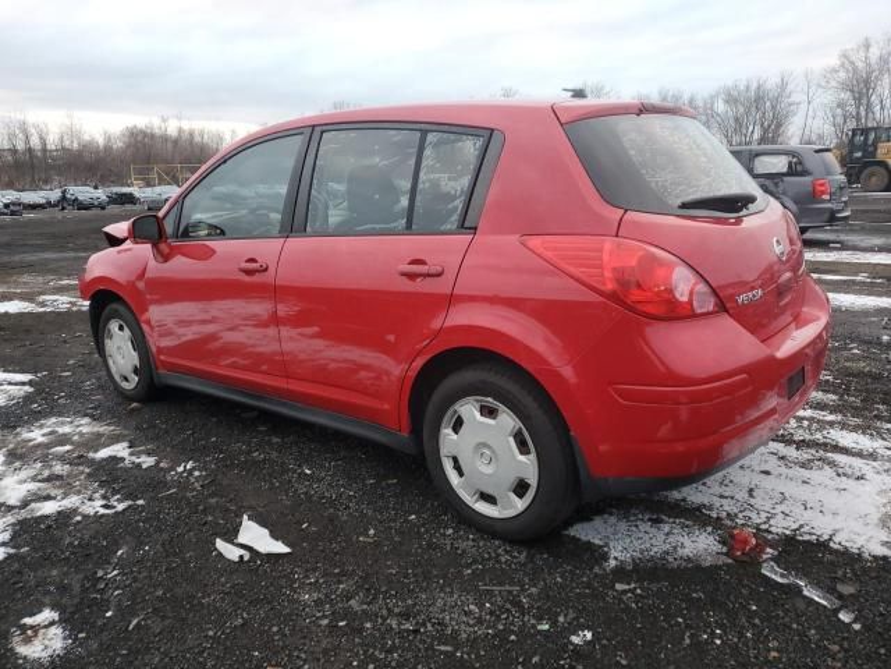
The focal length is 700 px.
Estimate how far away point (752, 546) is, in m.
2.635
